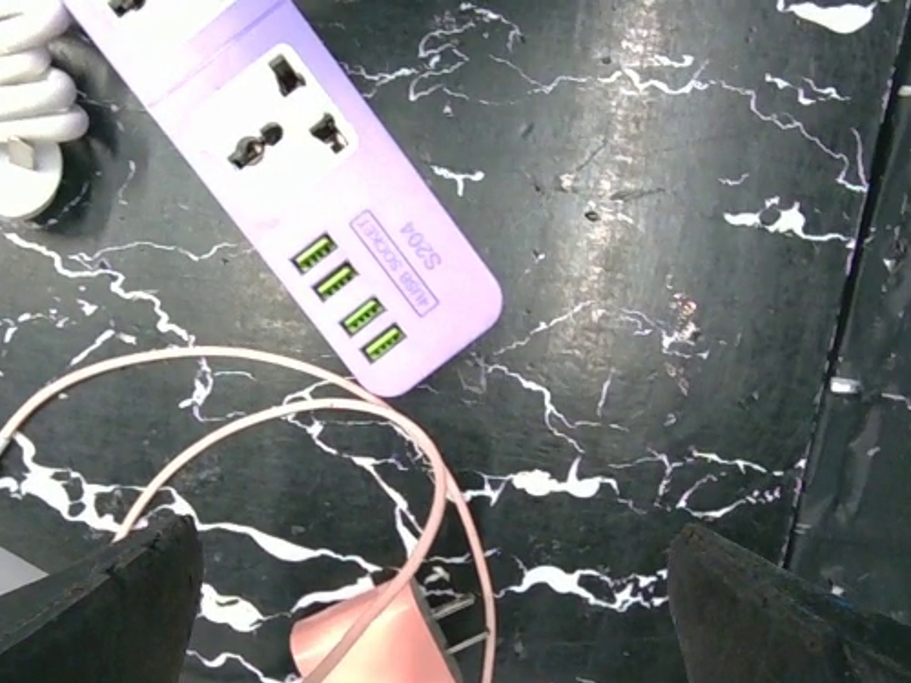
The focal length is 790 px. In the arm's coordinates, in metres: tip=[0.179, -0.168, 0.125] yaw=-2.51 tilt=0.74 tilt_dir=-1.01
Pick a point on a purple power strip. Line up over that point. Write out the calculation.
Purple power strip: pixel (225, 64)
Going straight down, the gripper lands at: (415, 451)
Error right in the image: about -0.052 m
Error up in the image: about 0.110 m
Image right, in the arm's axes = (cos(yaw), sin(yaw)) = (cos(-2.51), sin(-2.51)) = (-0.807, -0.590)
Image up, in the arm's axes = (-sin(yaw), cos(yaw)) = (0.590, -0.807)
Move = error right * image right + error up * image up = -0.052 * (-0.807, -0.590) + 0.110 * (0.590, -0.807) = (0.107, -0.058) m
Target = tip + move = (0.179, -0.168) + (0.107, -0.058) = (0.286, -0.226) m
Length of the move = sqrt(0.107^2 + (-0.058)^2) = 0.122 m
Lined up before moving (within 0.02 m)? 0.122 >= 0.02, so no
